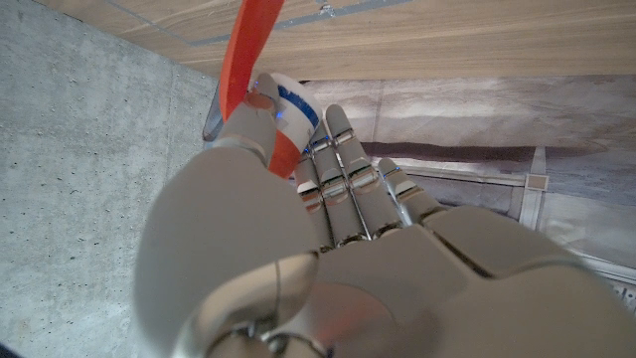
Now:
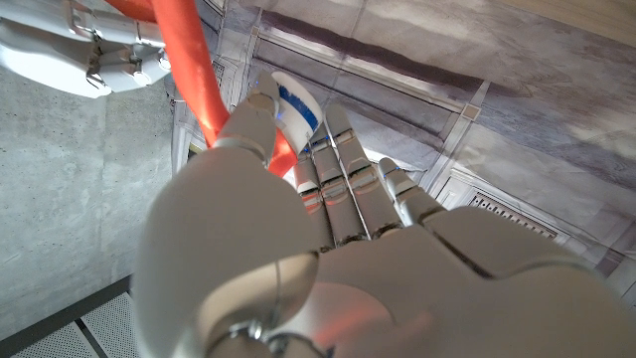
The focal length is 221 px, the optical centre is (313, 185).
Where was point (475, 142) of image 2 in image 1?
[560, 214]
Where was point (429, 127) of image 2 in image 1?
[493, 208]
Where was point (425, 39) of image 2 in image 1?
[450, 125]
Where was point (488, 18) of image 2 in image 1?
[510, 92]
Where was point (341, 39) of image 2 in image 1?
[364, 145]
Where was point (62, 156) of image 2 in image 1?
[118, 313]
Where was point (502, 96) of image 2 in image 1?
[568, 158]
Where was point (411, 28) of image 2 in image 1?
[431, 119]
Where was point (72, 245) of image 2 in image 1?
out of view
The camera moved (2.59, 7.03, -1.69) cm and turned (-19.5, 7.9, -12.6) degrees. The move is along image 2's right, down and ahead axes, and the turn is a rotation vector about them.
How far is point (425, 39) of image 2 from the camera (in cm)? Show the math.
Same point in image 1: (450, 125)
Lens distortion: small, but non-square pixels can throw off triangulation
Estimated depth ≈ 47.3 cm
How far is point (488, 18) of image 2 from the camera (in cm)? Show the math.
Same point in image 1: (510, 92)
Lens distortion: small, but non-square pixels can throw off triangulation
Estimated depth ≈ 42.7 cm
